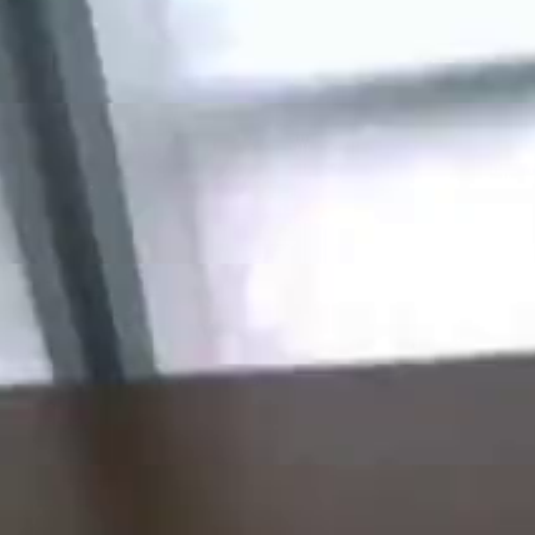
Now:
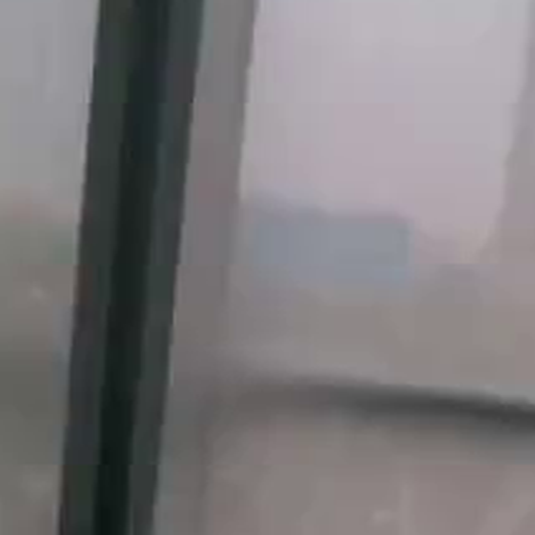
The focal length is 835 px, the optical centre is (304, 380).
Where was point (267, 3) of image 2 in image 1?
out of view
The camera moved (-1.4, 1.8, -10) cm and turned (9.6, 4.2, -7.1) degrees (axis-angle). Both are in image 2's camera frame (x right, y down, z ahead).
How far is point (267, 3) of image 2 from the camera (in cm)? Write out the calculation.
In image 1: out of view, so can't triangulate
Depth by eye ≈ 80.7 cm
